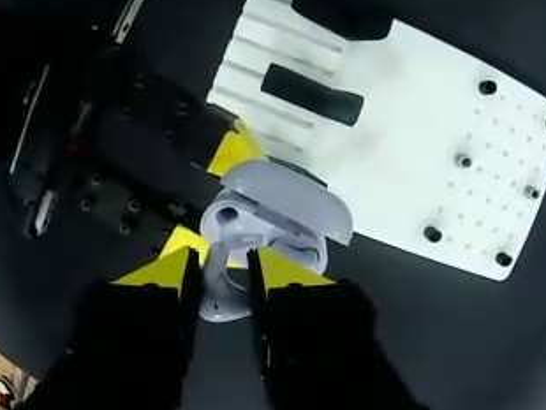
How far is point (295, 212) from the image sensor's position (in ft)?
0.410

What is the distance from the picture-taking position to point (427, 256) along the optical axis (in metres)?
0.282

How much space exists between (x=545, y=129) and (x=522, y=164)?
0.126ft

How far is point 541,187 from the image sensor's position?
0.265m

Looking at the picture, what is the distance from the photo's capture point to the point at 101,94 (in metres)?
0.134

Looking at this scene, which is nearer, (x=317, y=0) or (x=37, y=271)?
(x=317, y=0)

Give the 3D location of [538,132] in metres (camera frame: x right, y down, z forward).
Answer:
(0.227, -0.045, 0.255)

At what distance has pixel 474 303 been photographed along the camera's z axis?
298mm

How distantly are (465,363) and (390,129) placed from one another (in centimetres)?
25.1

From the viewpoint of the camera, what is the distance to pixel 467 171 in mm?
265

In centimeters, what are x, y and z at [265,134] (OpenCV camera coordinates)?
(-0.6, -5.0, 26.4)

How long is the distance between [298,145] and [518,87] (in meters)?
0.191

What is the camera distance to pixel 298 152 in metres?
0.266

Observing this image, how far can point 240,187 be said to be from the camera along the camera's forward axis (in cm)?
12.3

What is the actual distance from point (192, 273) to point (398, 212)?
206 mm

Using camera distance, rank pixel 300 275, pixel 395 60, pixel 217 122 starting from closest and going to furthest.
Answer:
pixel 300 275
pixel 217 122
pixel 395 60

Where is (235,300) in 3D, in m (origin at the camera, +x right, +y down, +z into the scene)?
(-0.011, 0.029, 0.109)

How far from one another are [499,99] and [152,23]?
0.285m

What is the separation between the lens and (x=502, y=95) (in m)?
0.250

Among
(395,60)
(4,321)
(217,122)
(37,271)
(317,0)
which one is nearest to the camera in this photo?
(217,122)

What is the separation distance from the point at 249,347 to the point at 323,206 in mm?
231

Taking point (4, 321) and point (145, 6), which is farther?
point (4, 321)

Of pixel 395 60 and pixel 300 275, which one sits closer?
pixel 300 275
